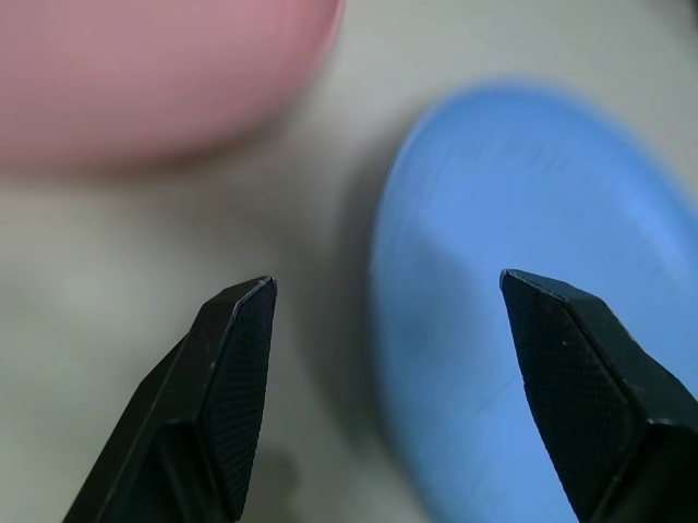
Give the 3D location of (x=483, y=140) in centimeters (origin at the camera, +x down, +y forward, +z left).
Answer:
(-5.0, 17.8, -5.9)

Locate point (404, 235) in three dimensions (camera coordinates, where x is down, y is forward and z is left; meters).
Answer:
(-0.008, 0.143, -0.021)

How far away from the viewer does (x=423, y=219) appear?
0.488 feet

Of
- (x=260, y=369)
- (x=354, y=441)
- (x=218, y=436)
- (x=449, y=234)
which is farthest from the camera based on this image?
(x=449, y=234)

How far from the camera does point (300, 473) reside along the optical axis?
0.110 meters

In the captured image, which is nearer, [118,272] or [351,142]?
[118,272]

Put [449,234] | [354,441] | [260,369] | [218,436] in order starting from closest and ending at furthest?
[218,436] < [260,369] < [354,441] < [449,234]

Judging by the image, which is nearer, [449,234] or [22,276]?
[22,276]

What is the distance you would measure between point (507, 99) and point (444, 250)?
0.274 ft

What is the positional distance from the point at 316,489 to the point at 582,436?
2.70 inches

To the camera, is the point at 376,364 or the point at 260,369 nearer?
the point at 260,369

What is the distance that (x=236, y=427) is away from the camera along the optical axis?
7.1cm

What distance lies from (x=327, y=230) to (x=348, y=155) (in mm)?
33

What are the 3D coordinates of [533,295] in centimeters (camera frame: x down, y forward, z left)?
(0.7, 8.7, -3.9)

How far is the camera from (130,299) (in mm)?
108

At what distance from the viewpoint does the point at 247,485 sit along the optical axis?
7.5cm

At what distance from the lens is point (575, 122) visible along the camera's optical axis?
208 mm

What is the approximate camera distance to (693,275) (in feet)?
0.717

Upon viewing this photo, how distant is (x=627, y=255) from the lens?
21.4cm

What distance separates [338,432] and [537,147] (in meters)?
0.159

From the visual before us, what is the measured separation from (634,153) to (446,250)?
0.143 meters

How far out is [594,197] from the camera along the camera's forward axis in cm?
21.6
